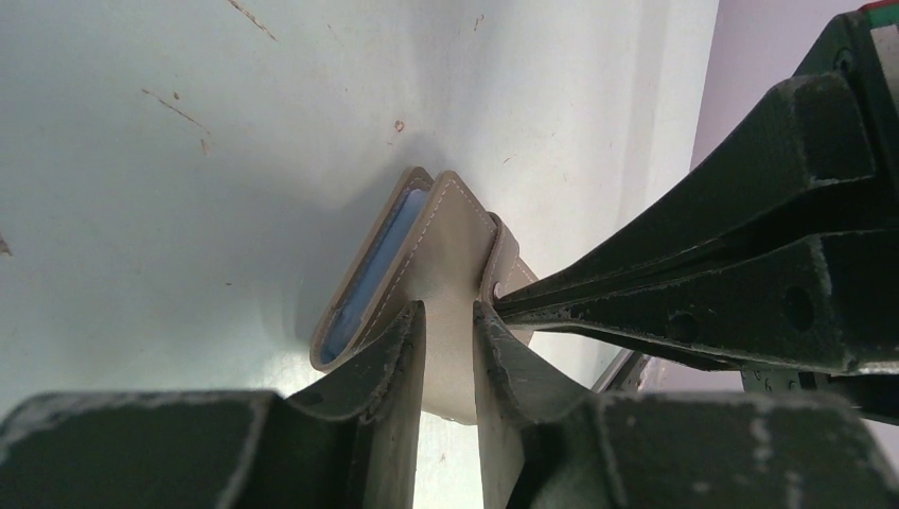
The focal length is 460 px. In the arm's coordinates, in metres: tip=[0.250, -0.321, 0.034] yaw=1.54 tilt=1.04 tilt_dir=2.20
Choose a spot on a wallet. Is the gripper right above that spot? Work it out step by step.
Wallet: pixel (438, 253)
Going straight down, the gripper lands at: (384, 290)
Error right in the image ~ 0.006 m
Error up in the image ~ 0.016 m
Image right, in the arm's axes = (cos(yaw), sin(yaw)) = (cos(1.54), sin(1.54)) = (0.031, 1.000)
Image up, in the arm's axes = (-sin(yaw), cos(yaw)) = (-1.000, 0.031)
Move = error right * image right + error up * image up = 0.006 * (0.031, 1.000) + 0.016 * (-1.000, 0.031) = (-0.016, 0.006) m
Target = tip + move = (0.250, -0.321) + (-0.016, 0.006) = (0.234, -0.315) m
Length of the move = sqrt((-0.016)**2 + 0.006**2) = 0.017 m
Lined up (within 0.02 m)? 0.017 < 0.02, so yes
